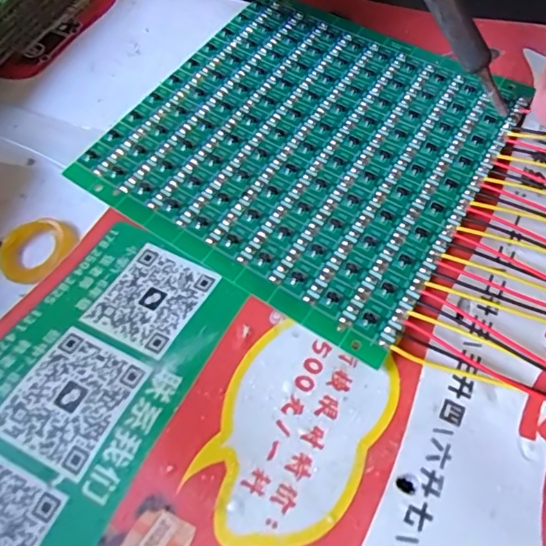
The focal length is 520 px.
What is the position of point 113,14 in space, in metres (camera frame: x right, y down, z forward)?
(-0.060, -0.099, 0.195)

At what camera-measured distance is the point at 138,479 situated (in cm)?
11.5

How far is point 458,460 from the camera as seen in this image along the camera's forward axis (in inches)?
4.18

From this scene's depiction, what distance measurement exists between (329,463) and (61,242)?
0.297 feet

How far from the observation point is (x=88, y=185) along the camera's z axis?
0.148 m

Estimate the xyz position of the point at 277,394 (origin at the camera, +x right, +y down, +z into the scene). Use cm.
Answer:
(0.2, 2.5, 11.9)

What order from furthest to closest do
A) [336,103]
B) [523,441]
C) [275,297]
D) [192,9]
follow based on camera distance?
[192,9] → [336,103] → [275,297] → [523,441]

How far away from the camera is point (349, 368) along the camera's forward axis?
0.391 feet

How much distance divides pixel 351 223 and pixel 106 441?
0.071 metres

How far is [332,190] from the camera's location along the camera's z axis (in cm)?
13.7

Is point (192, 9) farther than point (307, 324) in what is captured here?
Yes

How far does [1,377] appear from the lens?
12.7 centimetres

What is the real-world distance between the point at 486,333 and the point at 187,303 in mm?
71

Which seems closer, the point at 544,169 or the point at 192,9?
the point at 544,169

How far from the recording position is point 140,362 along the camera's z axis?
0.411 feet

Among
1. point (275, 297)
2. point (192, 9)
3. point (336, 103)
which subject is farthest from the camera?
point (192, 9)

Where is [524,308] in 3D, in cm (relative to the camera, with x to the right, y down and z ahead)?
(5.9, 0.8, 11.7)

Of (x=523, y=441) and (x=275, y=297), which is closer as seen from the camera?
(x=523, y=441)

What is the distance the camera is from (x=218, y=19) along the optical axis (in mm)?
185

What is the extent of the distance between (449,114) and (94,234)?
0.341 ft

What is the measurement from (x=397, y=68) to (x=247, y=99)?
1.89 inches

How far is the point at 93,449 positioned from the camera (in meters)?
0.118

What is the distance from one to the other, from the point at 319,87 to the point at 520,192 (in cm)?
6.7
